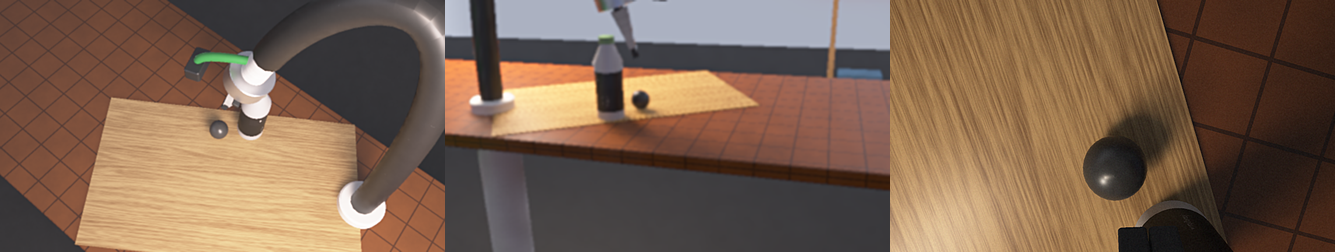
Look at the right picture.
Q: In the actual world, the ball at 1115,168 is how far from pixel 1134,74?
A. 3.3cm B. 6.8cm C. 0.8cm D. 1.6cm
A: B
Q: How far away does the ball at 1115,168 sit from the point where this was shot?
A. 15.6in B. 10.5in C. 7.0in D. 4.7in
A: C
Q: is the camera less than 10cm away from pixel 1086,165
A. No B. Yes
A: A
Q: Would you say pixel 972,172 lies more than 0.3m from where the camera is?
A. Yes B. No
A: B
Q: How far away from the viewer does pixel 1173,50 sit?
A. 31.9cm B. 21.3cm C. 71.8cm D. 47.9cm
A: B
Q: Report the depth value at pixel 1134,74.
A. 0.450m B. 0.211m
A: B
